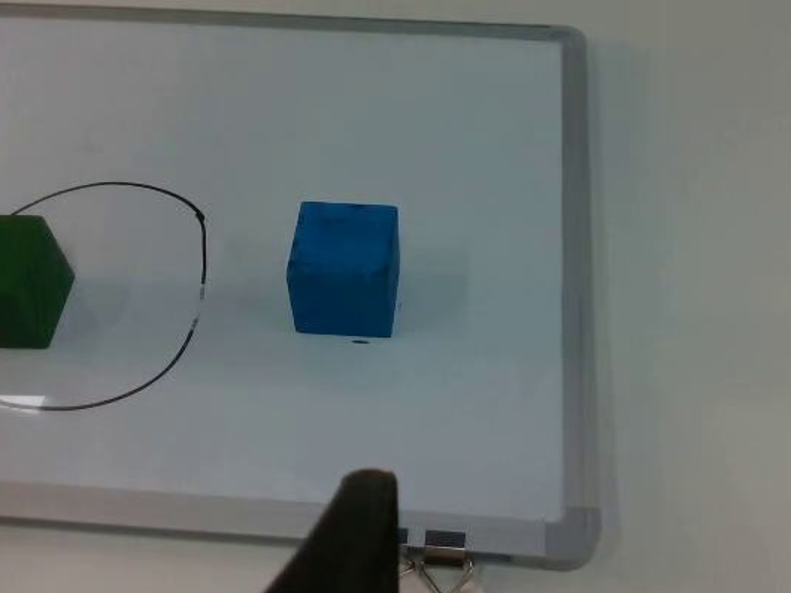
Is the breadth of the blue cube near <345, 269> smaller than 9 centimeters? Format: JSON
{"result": true}

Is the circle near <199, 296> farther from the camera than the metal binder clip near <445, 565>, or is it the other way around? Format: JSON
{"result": "circle"}

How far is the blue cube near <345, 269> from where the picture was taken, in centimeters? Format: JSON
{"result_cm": 43.1}

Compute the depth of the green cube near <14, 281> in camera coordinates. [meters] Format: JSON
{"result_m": 0.433}

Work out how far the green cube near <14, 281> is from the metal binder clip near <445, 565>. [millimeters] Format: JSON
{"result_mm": 241}

